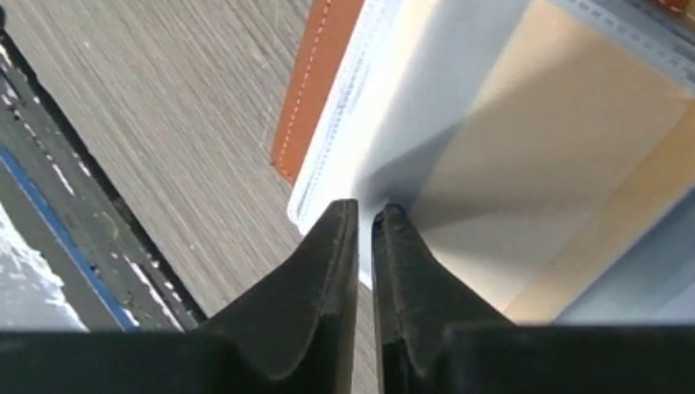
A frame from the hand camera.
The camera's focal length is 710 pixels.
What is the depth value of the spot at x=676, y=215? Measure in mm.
I'd estimate 111 mm.

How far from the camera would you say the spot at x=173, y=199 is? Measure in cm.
24.3 cm or so.

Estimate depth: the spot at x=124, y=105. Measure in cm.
Somewhere near 23.3 cm.

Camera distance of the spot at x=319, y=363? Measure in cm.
The depth is 8.2 cm.

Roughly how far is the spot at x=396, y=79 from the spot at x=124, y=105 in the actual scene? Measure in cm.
The distance is about 13.4 cm.

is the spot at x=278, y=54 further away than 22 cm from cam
no

